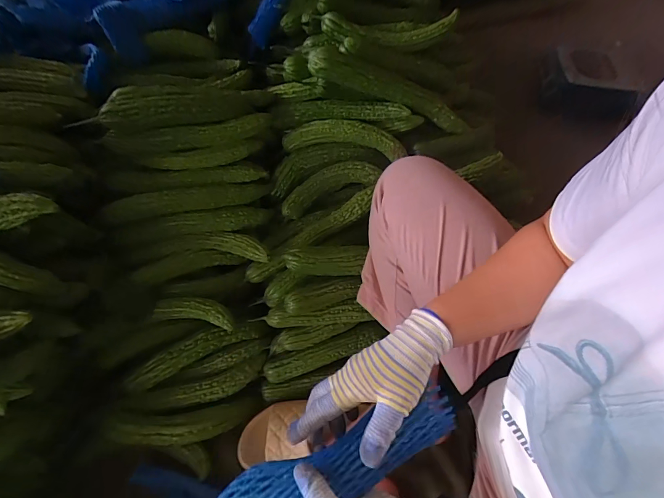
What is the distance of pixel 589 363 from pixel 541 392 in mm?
53

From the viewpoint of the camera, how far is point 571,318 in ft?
0.844

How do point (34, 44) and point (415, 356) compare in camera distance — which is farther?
point (34, 44)

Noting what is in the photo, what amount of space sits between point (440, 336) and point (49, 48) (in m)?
0.843

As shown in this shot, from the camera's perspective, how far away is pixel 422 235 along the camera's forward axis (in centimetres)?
47.8

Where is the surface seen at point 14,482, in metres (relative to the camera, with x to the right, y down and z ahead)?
(-0.436, 0.320, 0.490)

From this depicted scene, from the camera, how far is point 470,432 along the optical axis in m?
0.608

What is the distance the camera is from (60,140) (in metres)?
0.578

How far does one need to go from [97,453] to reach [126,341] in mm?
173

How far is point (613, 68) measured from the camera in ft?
3.608

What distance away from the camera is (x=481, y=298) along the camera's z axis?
358 mm

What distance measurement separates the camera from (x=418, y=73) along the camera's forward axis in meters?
0.680

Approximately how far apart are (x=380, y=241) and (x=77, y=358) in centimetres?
53.2

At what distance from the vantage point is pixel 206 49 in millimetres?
715

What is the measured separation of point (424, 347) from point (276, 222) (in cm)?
42.2

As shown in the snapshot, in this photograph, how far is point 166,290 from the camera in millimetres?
647

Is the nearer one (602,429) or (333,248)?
(602,429)

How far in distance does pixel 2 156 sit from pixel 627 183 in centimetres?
72.2

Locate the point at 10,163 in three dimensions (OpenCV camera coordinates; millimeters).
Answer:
(-448, -119, 496)

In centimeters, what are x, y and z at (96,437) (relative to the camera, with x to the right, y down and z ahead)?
(-37.2, 29.9, 56.4)

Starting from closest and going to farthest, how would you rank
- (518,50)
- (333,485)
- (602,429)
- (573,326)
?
1. (602,429)
2. (573,326)
3. (333,485)
4. (518,50)

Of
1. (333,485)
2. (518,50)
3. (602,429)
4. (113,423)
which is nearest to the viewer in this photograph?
(602,429)
